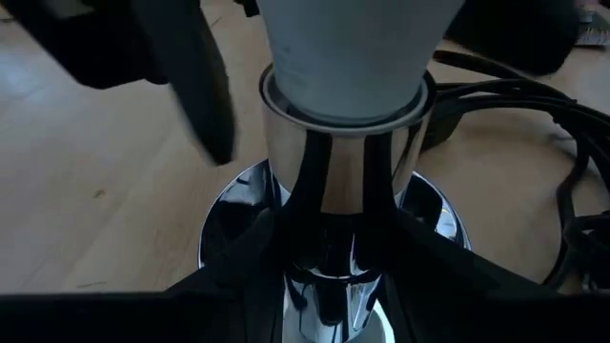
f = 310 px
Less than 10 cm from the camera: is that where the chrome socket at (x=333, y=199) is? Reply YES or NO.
YES.

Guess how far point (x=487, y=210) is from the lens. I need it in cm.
Roughly 14.4 cm.

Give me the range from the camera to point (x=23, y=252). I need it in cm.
Roughly 13.4 cm.

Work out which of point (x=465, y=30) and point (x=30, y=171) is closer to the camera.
Point (x=465, y=30).

